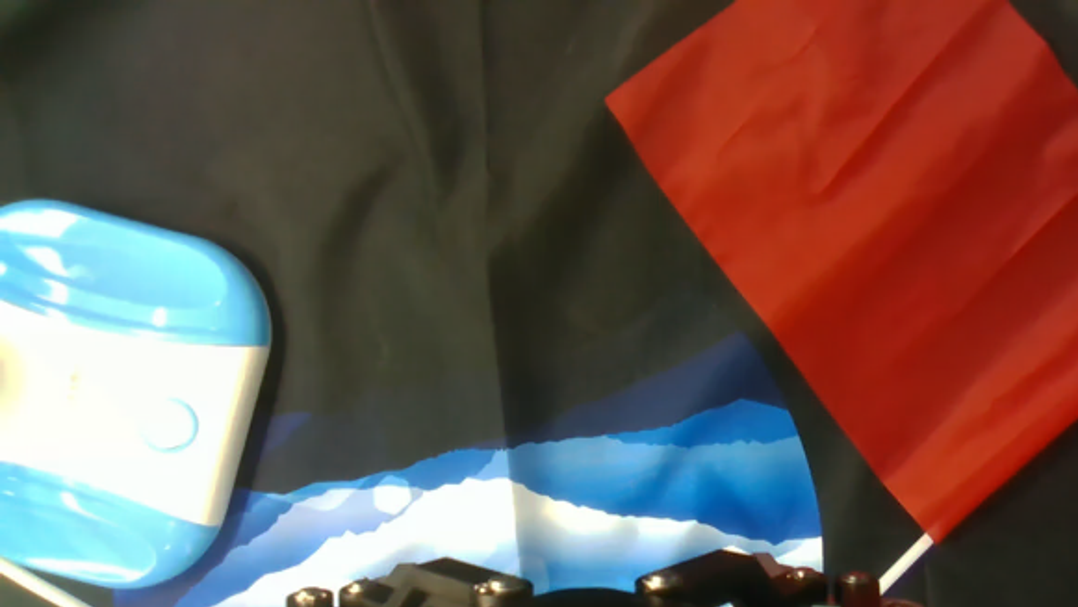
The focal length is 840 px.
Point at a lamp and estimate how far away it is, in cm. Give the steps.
Location: (112, 401)
Opposite edges: (135, 223), (135, 585)
Apparent span = 585 - 223 = 362 px
Real span ≈ 17.2 cm
Distance from the camera = focal length * real span / apparent span = 840 * 17.2 / 362 = 39.9 cm
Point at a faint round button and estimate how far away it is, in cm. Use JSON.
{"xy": [167, 426], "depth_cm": 38.9}
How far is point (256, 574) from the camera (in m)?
0.42
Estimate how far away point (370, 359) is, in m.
0.42
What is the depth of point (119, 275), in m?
0.39
